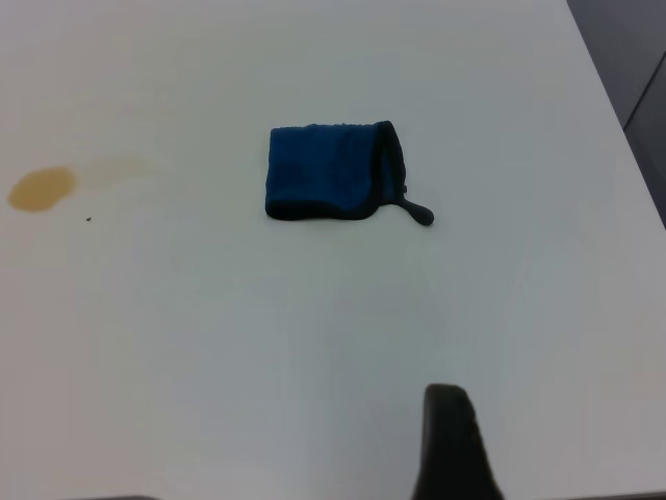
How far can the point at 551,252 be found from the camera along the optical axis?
541mm

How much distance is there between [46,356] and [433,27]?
52.0 cm

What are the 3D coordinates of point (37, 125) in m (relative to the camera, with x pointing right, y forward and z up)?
(-0.288, 0.635, 0.129)

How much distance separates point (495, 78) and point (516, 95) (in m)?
0.031

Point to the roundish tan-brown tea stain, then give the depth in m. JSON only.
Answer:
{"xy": [43, 189], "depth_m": 0.589}

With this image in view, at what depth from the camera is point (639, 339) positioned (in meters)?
0.496

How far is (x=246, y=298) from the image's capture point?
0.521 meters

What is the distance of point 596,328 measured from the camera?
50.2cm

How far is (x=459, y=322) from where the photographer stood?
0.506 m

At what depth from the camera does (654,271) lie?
53.0 cm

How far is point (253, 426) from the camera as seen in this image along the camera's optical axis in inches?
18.25

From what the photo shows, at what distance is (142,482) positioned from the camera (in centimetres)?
44.4

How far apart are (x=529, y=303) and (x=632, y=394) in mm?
98

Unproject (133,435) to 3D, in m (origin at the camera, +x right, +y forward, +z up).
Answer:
(-0.140, 0.462, -0.131)

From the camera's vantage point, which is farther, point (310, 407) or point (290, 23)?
point (290, 23)

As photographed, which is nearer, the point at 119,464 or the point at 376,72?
the point at 119,464

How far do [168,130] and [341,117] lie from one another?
173mm

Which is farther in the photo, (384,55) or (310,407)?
(384,55)
